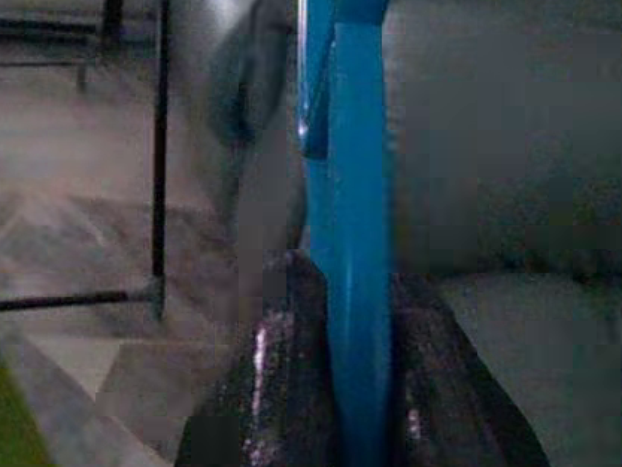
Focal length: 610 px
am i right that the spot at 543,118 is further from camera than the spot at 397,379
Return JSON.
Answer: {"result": true}
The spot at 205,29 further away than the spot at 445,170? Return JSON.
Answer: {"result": true}
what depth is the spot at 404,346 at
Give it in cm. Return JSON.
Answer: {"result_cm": 6.9}
